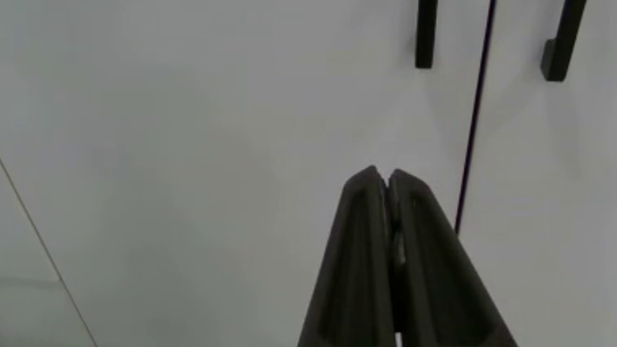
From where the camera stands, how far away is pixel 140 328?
0.564m

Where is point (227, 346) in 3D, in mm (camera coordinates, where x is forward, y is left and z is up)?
(554, 84, -182)

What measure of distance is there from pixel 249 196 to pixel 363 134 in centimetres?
11.0

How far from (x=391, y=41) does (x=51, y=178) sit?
306 mm

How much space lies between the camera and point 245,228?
446 millimetres

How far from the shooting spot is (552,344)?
1.491 ft

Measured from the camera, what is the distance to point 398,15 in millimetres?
316

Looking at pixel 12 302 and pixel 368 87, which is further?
pixel 12 302

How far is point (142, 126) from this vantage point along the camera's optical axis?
1.325ft

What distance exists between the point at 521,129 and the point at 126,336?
1.513 ft

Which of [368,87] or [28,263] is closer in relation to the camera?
[368,87]

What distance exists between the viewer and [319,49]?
339mm

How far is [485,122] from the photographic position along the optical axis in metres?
0.339

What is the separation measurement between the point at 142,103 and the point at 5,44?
0.098 metres

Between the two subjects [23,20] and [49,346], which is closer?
[23,20]

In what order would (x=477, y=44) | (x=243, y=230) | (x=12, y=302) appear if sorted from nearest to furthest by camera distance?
(x=477, y=44) < (x=243, y=230) < (x=12, y=302)

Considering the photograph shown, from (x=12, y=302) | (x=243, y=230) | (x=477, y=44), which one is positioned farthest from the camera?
(x=12, y=302)

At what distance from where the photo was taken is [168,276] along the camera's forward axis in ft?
1.651

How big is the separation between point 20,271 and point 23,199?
10.7 cm

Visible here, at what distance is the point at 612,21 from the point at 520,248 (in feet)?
0.593

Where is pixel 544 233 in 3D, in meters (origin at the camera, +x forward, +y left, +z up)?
(0.384, -0.179, -0.046)

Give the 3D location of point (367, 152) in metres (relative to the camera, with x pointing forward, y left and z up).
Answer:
(0.377, -0.043, 0.015)

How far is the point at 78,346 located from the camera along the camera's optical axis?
2.009 feet
